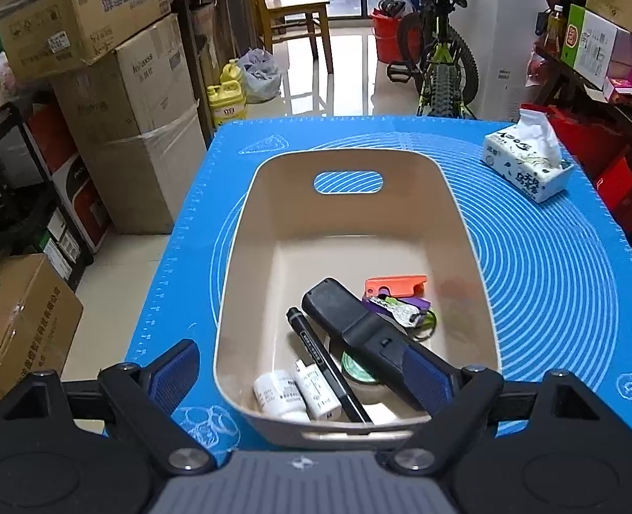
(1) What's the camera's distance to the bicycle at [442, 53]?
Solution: 97.1cm.
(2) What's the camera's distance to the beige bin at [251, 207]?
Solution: 37.4cm.
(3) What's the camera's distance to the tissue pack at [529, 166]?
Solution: 49.1cm.
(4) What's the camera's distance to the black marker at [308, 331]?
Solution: 35.2cm.
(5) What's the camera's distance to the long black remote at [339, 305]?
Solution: 37.2cm.
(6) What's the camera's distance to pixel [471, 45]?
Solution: 142.2cm.
